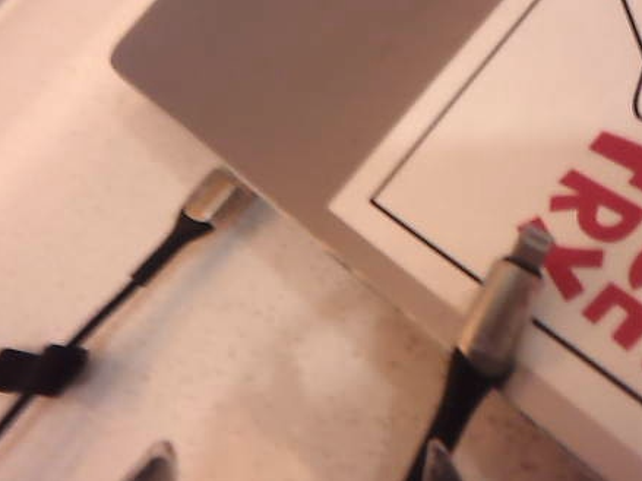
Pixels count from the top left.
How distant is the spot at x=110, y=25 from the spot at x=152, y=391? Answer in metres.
I get 0.181 meters.
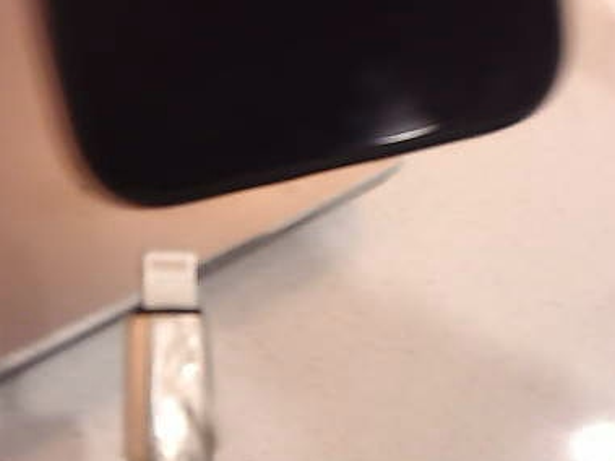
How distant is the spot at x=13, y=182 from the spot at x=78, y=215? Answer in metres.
I get 0.017 meters.
